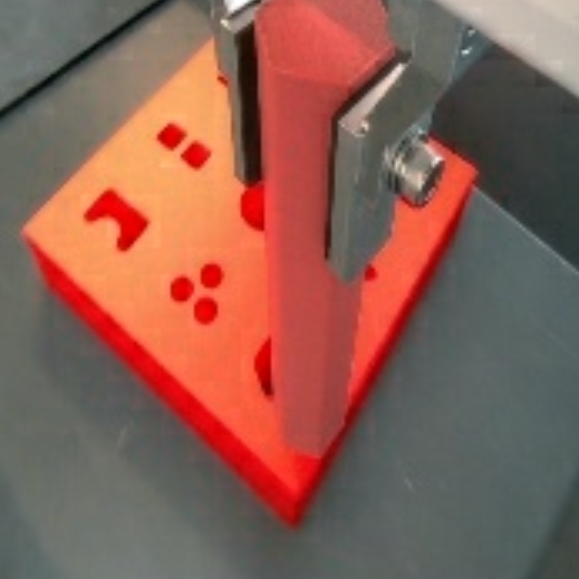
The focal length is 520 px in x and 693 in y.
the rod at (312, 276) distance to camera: 15.8 centimetres
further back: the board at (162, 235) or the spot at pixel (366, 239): the board at (162, 235)
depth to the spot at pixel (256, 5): 13.1 centimetres
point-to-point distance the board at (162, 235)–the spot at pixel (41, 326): 10.7 centimetres
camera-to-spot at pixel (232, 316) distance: 32.4 centimetres
